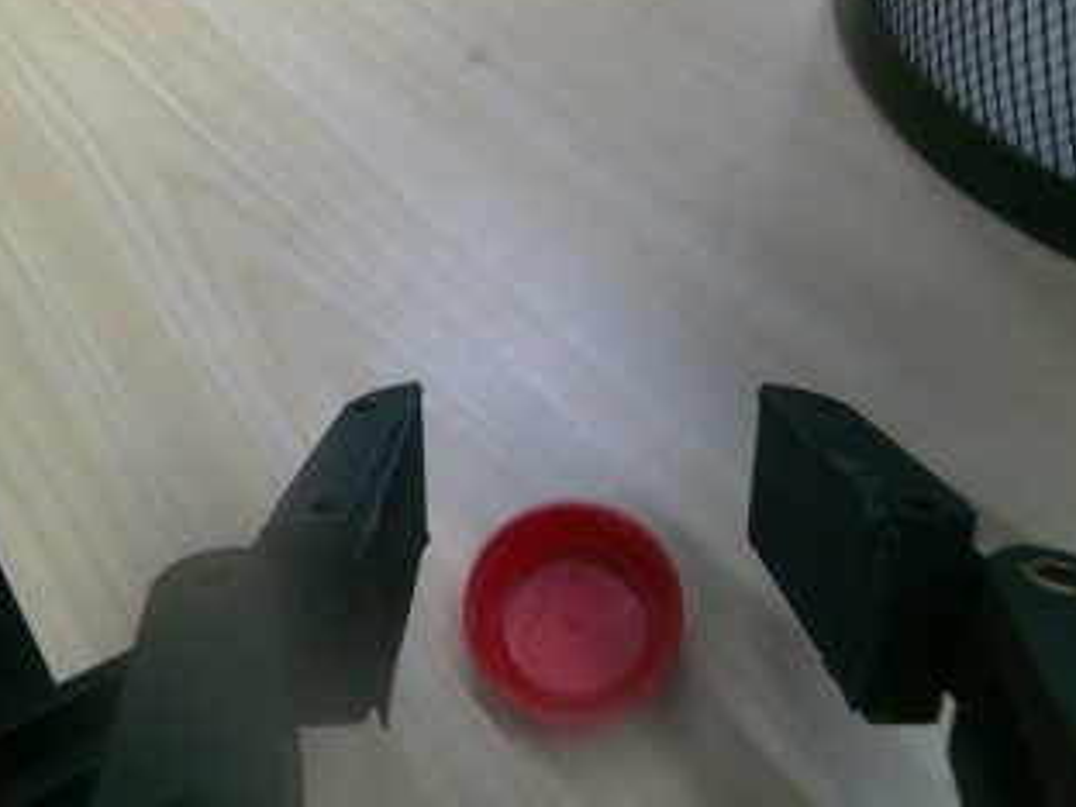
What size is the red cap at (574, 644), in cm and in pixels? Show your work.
Real size ≈ 3.3 cm
Edge pixels: (574, 505), (574, 722)
Apparent size = 722 − 505 = 217 px
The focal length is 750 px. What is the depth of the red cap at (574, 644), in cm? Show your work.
Distance from the camera = focal length × real size / apparent size = 750 × 3.3 / 217 = 11.4 cm
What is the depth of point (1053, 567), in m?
0.066
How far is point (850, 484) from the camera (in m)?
0.076
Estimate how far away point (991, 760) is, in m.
0.063
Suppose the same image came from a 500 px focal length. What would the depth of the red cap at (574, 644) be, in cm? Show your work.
Distance from the camera = focal length × real size / apparent size = 500 × 3.3 / 217 = 7.6 cm
